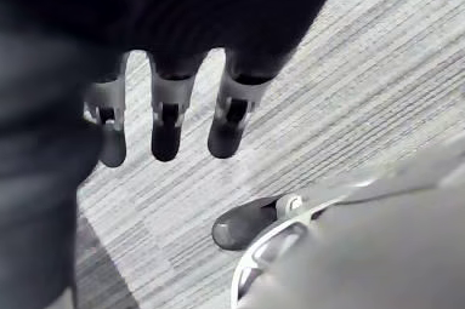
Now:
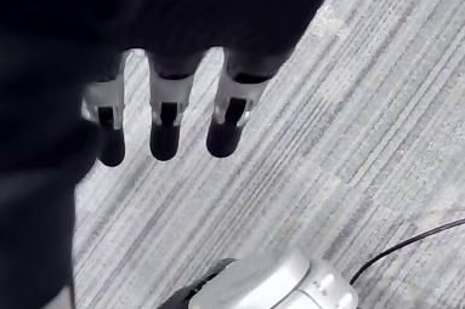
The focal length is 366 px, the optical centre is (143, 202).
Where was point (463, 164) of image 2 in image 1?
out of view
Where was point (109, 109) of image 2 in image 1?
on the gripper
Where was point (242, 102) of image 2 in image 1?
on the gripper
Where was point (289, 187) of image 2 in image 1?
[427, 129]
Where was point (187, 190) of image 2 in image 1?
[308, 101]
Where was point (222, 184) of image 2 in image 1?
[350, 105]
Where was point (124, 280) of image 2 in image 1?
[208, 173]
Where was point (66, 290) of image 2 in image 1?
on the gripper
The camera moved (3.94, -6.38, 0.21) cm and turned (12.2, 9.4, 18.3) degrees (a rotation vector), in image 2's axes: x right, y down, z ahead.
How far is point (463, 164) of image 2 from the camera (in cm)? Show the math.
In image 1: out of view, so can't triangulate
Depth ≈ 51.5 cm
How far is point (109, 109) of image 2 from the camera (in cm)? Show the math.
In image 1: it moves with the camera, so can't triangulate
Depth ≈ 16.0 cm
